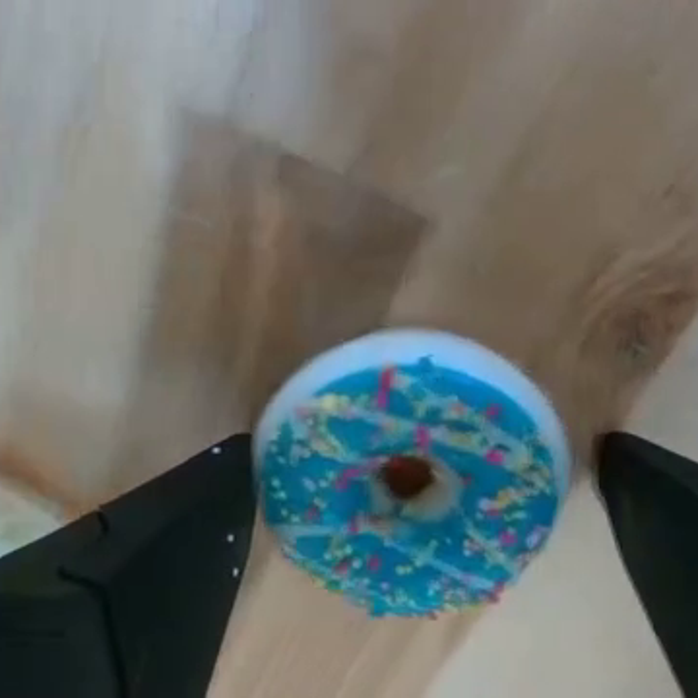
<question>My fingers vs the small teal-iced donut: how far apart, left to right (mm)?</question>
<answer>left by 6 millimeters</answer>
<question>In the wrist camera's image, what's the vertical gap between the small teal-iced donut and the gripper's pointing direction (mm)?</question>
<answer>up by 13 millimeters</answer>
